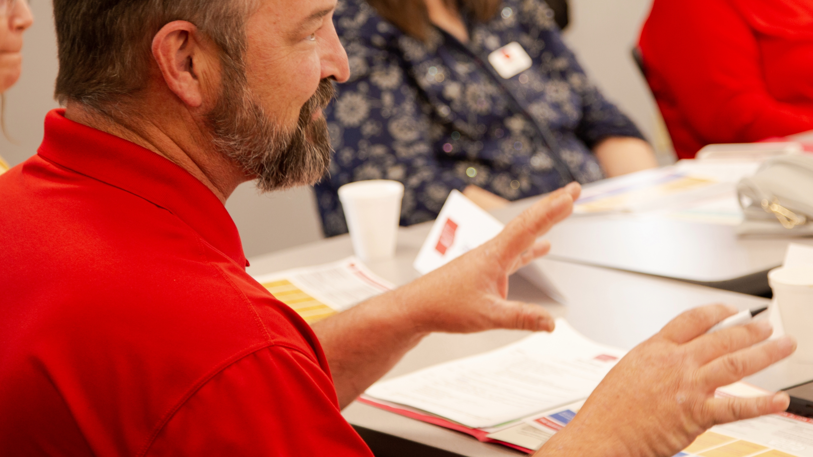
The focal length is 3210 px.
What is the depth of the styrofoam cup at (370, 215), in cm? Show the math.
Edge pixels: (370, 180), (370, 260)
True size ≈ 8.6 cm
Size in the image = 260 − 180 = 80 px
Depth = focal length × true size ÷ size in the image = 3210 × 8.6 ÷ 80 = 345.1 cm
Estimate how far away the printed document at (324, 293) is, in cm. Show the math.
Edge pixels: (254, 277), (394, 286)
True size ≈ 14.5 cm
Size in the image = √((394 − 254)² + (286 − 277)²) = 140 px
Depth = focal length × true size ÷ size in the image = 3210 × 14.5 ÷ 140 = 332.5 cm
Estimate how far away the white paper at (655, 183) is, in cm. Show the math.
Edge pixels: (574, 205), (757, 167)
True size ≈ 21.2 cm
Size in the image = √((757 − 574)² + (205 − 167)²) = 187 px
Depth = focal length × true size ÷ size in the image = 3210 × 21.2 ÷ 187 = 363.9 cm
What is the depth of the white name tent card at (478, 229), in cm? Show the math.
Edge pixels: (430, 229), (566, 302)
True size ≈ 16.1 cm
Size in the image = √((566 − 430)² + (302 − 229)²) = 154 px
Depth = focal length × true size ÷ size in the image = 3210 × 16.1 ÷ 154 = 335.6 cm
